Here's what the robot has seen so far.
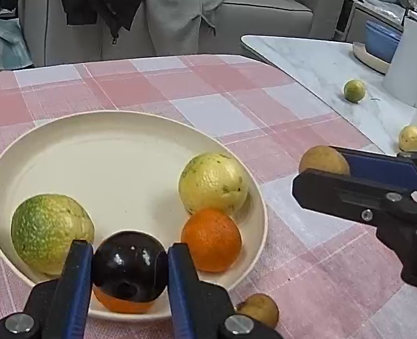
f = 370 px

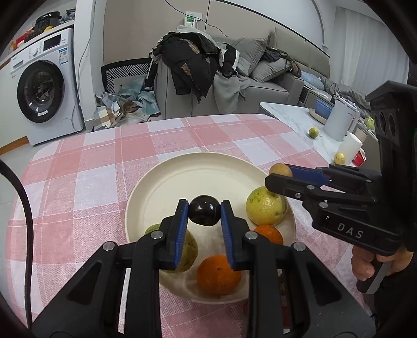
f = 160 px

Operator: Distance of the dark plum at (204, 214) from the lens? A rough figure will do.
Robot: about 0.11 m
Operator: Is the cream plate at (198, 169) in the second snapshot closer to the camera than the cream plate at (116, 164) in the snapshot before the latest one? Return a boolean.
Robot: true
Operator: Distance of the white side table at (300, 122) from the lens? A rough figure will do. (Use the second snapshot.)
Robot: about 0.69 m
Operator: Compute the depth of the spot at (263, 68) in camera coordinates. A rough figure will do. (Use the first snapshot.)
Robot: about 0.54 m
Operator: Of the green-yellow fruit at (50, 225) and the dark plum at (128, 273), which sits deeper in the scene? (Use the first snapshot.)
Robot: the green-yellow fruit
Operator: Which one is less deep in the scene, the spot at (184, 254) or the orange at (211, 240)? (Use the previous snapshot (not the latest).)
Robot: the spot at (184, 254)
